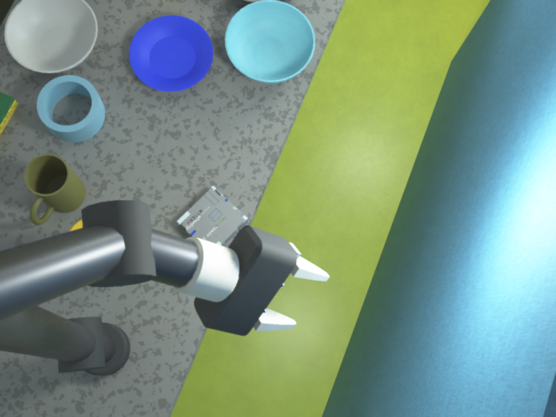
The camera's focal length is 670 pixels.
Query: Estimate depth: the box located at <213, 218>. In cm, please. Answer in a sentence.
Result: The camera is separated from the box located at <213, 218> by 105.7 centimeters.
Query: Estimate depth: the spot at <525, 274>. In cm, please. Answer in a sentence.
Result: The camera is separated from the spot at <525, 274> by 60.1 centimeters.
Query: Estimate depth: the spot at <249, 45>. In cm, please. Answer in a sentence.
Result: The camera is separated from the spot at <249, 45> by 115.6 centimeters.
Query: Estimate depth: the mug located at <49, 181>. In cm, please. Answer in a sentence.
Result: The camera is separated from the mug located at <49, 181> by 107.7 centimeters.
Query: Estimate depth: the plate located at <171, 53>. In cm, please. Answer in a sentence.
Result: The camera is separated from the plate located at <171, 53> by 114.7 centimeters.
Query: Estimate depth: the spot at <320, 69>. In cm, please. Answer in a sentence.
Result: The camera is separated from the spot at <320, 69> by 182.3 centimeters.
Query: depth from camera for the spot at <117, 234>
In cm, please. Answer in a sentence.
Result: From the lens, the spot at <117, 234> is about 55.5 centimeters away.
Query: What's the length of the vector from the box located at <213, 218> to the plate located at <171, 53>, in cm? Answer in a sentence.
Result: The estimated distance from the plate located at <171, 53> to the box located at <213, 218> is 30.6 centimeters.
